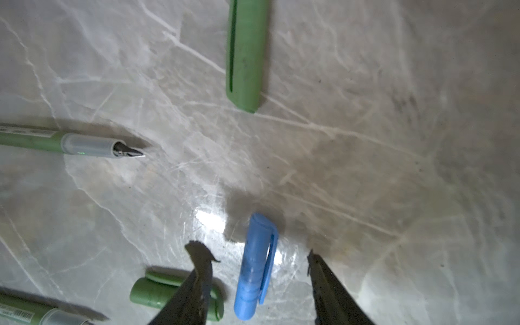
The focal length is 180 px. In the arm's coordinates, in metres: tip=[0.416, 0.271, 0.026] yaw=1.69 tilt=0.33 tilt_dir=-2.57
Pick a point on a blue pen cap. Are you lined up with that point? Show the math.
Blue pen cap: pixel (262, 231)
Spot straight below the gripper: (258, 260)
Offset right in the picture ≈ 0.002 m
Offset up in the picture ≈ 0.015 m
Picture right, in the arm's axes = (cos(yaw), sin(yaw)) = (cos(1.69), sin(1.69)) = (-0.119, 0.993)
Picture up, in the arm's axes = (-sin(yaw), cos(yaw)) = (-0.993, -0.119)
Move = offset right × picture right + offset up × picture up = 0.002 × (-0.119, 0.993) + 0.015 × (-0.993, -0.119) = (-0.015, 0.000) m
Goal = tip + move = (0.416, 0.271) + (-0.015, 0.000) = (0.401, 0.271) m
Distance to move = √((-0.015)² + 0.000²) = 0.015 m
Lined up (within 0.02 m)? 0.015 < 0.02, so yes
